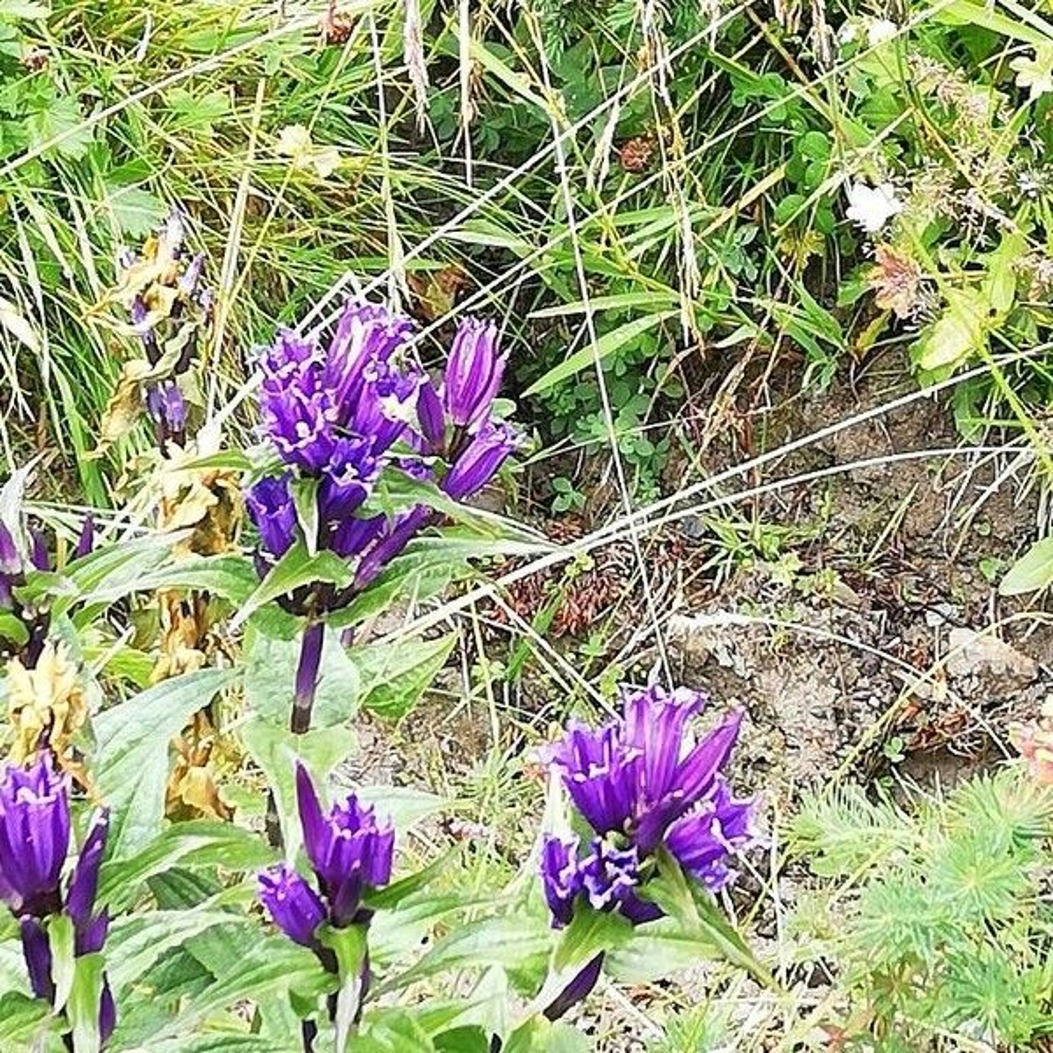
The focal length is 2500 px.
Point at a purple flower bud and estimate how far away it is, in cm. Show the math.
Pixel: (344, 850)
Edge pixels: (300, 764), (357, 918)
Size in the image = sqrt((357 - 300)^2 + (918 - 764)^2) = 164 px
Real size: about 4.2 cm
Distance = focal length * real size / size in the image = 2500 * 4.2 / 164 = 64.0 cm
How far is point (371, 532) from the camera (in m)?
0.694
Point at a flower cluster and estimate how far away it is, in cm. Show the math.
Pixel: (371, 432)
Edge pixels: (262, 537), (487, 323)
Size in the image = sqrt((487 - 262)^2 + (537 - 323)^2) = 311 px
Real size: about 8.5 cm
Distance = focal length * real size / size in the image = 2500 * 8.5 / 311 = 68.3 cm
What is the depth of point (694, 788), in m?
0.634
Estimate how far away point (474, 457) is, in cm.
71.1
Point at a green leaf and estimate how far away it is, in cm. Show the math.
Pixel: (146, 752)
Edge pixels: (111, 853), (190, 673)
Size in the image = sqrt((190 - 111)^2 + (853 - 673)^2) = 197 px
Real size: about 5.8 cm
Distance = focal length * real size / size in the image = 2500 * 5.8 / 197 = 73.6 cm
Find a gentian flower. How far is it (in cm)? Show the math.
Pixel: (643, 811)
Edge pixels: (548, 1015), (702, 695)
Size in the image = sqrt((702 - 548)^2 + (1015 - 695)^2) = 355 px
Real size: about 9.0 cm
Distance = focal length * real size / size in the image = 2500 * 9.0 / 355 = 63.4 cm
